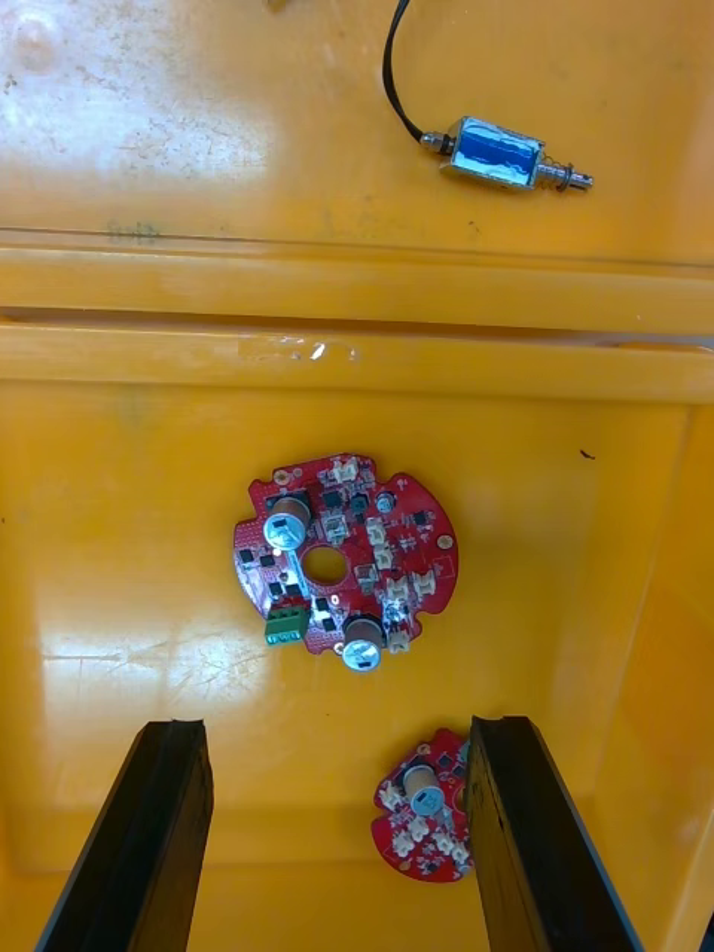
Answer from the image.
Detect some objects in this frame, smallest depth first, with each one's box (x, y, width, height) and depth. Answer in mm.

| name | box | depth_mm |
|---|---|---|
| yellow plastic bin | [0, 0, 714, 952] | 209 |
| red circuit board | [234, 454, 224, 200] | 233 |
| red circuit board | [372, 729, 101, 153] | 291 |

